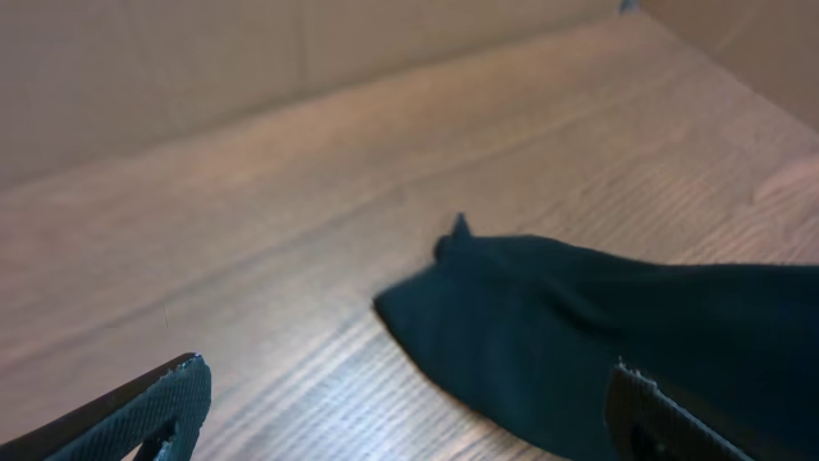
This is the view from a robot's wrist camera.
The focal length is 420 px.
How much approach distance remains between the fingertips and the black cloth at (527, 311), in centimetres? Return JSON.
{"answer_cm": 23.6}
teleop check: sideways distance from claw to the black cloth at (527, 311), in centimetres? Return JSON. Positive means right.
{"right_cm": 10.6}
